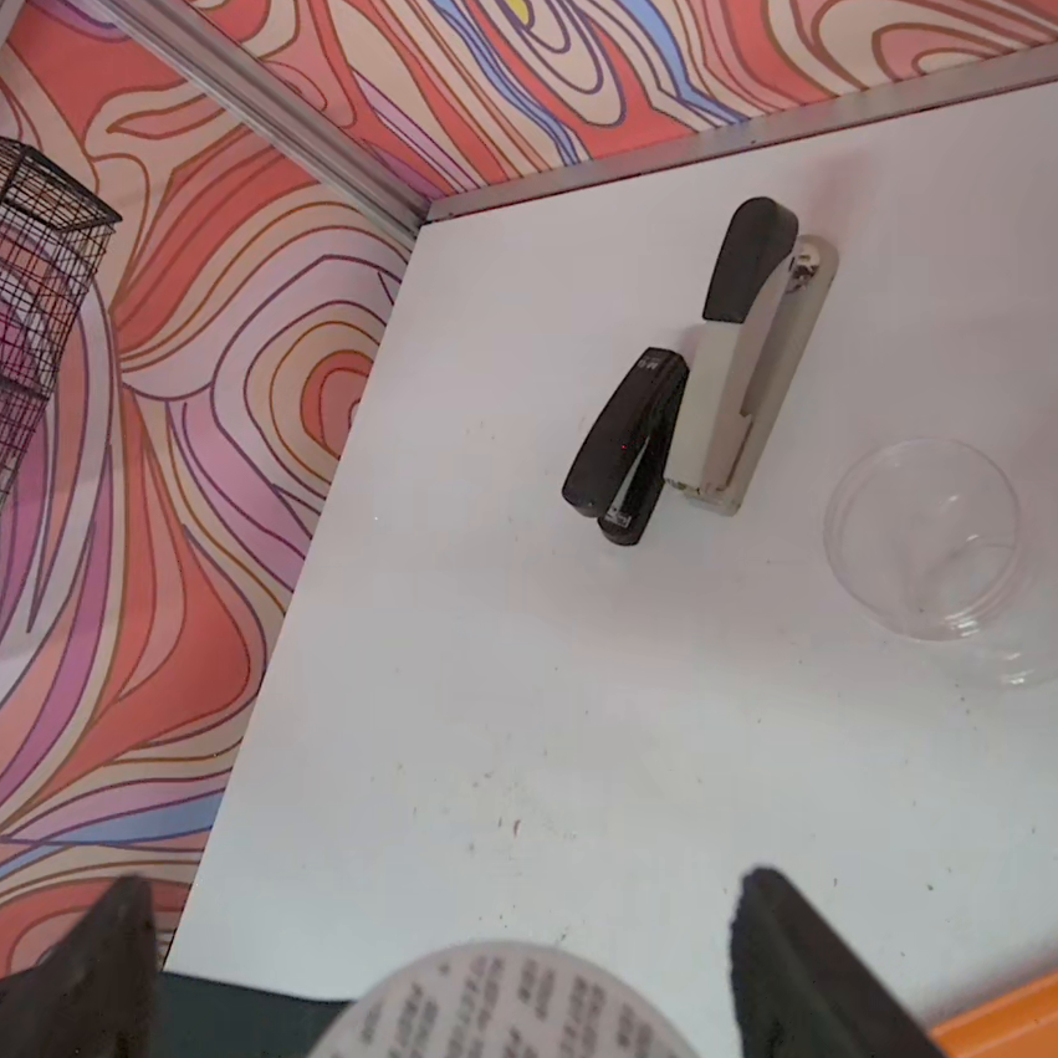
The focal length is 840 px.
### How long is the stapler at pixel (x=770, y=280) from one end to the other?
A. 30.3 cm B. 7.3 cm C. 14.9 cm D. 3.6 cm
C

